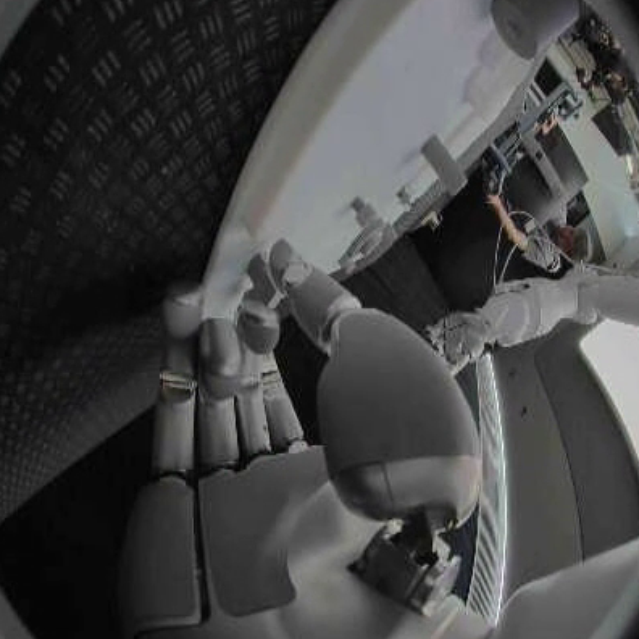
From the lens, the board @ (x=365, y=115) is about 6.4 cm away.
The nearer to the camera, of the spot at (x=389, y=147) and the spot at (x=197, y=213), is the spot at (x=197, y=213).
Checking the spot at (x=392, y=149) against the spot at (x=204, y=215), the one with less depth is the spot at (x=204, y=215).
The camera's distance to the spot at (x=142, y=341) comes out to 10.2 cm.
